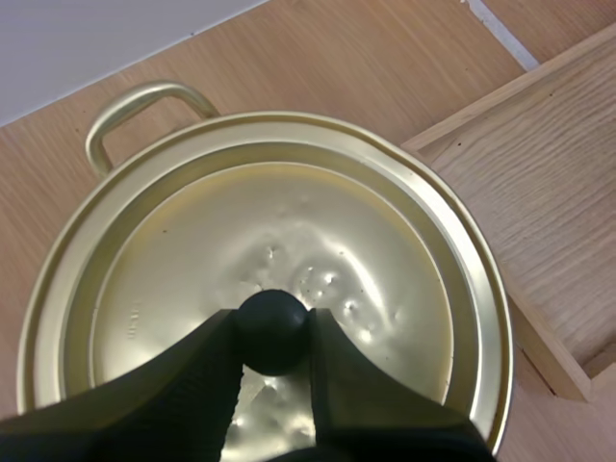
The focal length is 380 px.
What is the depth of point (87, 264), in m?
0.13
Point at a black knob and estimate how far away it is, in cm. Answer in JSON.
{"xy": [272, 318], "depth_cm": 11.4}
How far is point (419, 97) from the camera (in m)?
0.25
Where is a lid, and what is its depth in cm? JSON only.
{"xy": [243, 204], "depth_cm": 14.5}
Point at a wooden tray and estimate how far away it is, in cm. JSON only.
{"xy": [526, 154], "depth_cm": 23.0}
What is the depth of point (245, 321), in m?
0.12
